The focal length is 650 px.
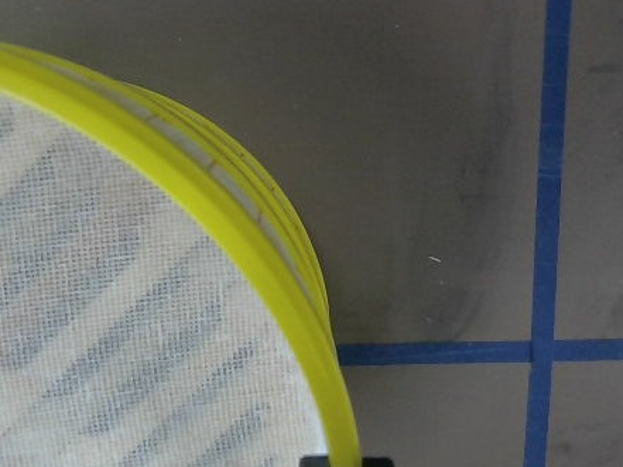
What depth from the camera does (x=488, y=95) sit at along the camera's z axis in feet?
0.874

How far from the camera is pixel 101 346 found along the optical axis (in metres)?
0.166

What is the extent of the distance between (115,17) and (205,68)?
0.040 meters

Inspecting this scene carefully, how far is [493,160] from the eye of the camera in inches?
10.67

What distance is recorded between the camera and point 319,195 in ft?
0.896

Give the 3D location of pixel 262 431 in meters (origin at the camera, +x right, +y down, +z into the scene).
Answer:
(-0.013, 0.052, 0.169)

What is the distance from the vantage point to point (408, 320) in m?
0.283

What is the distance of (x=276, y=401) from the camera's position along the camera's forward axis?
0.167 meters

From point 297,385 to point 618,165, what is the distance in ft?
0.596

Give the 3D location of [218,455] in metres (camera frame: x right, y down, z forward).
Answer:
(-0.025, 0.059, 0.171)

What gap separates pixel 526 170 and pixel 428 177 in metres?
0.040

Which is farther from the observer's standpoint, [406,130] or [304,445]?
[406,130]

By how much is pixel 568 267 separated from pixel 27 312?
0.706ft

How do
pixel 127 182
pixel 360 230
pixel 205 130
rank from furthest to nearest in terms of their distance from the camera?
1. pixel 360 230
2. pixel 205 130
3. pixel 127 182

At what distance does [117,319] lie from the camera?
6.47 inches

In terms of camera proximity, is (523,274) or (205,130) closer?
(205,130)

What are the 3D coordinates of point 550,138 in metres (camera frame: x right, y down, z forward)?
(0.098, -0.039, 0.270)

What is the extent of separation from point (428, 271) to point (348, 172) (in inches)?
2.15

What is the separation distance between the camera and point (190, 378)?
167 millimetres

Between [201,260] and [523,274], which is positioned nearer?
[201,260]

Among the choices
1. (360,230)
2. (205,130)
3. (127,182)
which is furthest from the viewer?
(360,230)

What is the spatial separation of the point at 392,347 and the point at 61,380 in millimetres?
155

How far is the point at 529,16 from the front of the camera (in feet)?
0.857
